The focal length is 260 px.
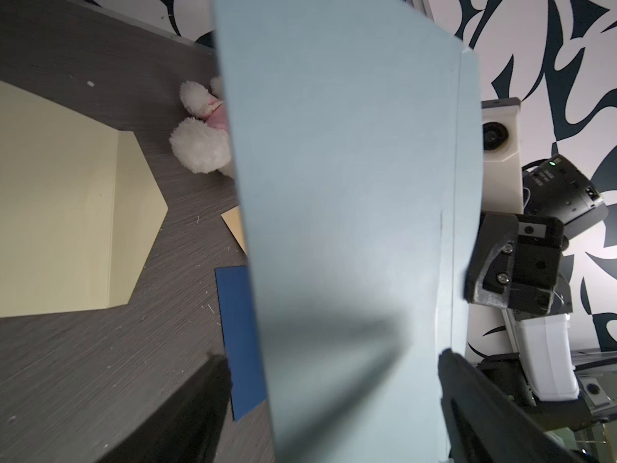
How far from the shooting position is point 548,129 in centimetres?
52.5

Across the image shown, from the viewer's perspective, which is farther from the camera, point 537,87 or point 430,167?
point 537,87

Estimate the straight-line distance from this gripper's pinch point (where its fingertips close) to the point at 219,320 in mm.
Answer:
373

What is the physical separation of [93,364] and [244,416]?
23.2 centimetres

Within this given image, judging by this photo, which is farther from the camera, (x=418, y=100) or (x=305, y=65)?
(x=418, y=100)

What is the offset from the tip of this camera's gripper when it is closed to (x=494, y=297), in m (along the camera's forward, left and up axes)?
(0.069, -0.117, 0.005)

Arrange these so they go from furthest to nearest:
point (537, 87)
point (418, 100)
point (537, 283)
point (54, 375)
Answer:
1. point (537, 87)
2. point (54, 375)
3. point (537, 283)
4. point (418, 100)

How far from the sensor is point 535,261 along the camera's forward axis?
180 millimetres

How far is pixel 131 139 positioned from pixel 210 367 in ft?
1.275

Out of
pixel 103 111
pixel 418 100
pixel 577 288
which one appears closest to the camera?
pixel 418 100

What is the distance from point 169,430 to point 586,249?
860mm

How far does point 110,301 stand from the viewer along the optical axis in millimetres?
317

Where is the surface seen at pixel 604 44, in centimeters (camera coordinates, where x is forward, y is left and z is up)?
(44.9, -59.1, 35.0)

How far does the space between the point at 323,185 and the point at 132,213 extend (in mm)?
357

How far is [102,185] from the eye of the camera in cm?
33.7

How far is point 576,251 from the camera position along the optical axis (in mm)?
572

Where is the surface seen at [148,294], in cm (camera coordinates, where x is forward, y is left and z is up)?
(35.2, 20.2, -7.4)

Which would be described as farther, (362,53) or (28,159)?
(28,159)

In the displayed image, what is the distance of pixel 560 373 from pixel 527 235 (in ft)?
0.946

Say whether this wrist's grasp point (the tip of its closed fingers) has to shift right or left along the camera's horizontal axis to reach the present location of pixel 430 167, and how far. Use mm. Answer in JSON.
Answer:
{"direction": "right", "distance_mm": 35}

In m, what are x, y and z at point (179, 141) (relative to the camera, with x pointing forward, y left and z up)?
(0.359, 0.170, 0.114)

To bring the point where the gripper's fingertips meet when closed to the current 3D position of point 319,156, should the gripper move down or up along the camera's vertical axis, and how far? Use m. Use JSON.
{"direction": "up", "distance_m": 0.063}

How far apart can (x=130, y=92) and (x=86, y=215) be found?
0.199m

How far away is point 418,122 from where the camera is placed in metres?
0.079

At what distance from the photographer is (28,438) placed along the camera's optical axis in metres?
0.247

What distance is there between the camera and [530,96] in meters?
0.521

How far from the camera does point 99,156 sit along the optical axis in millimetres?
343
